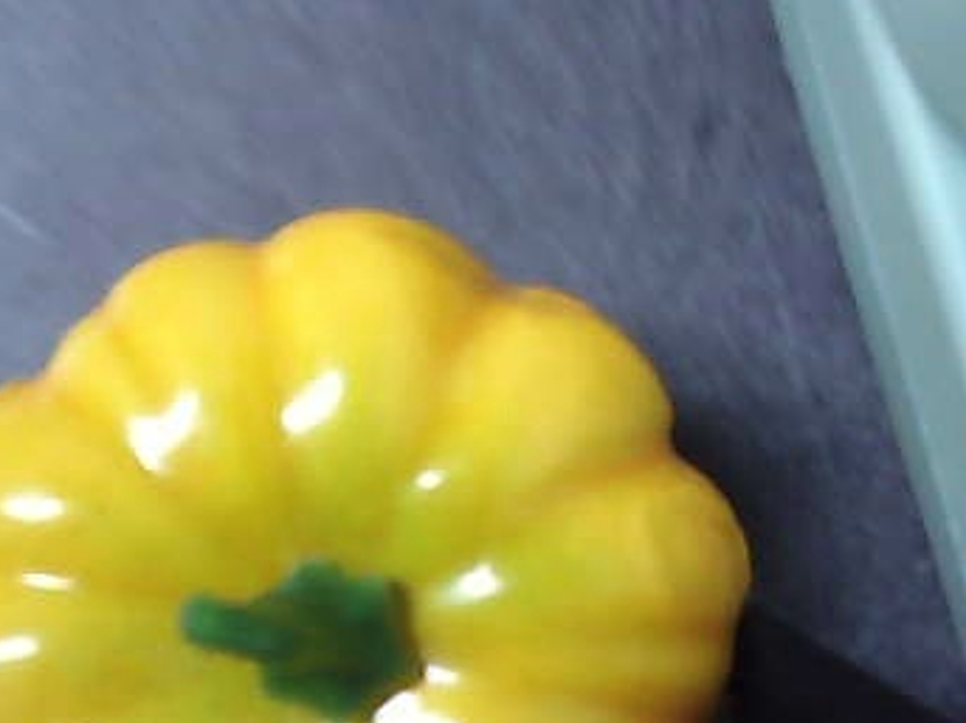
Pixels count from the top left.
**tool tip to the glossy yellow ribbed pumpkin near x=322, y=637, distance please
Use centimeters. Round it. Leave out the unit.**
3

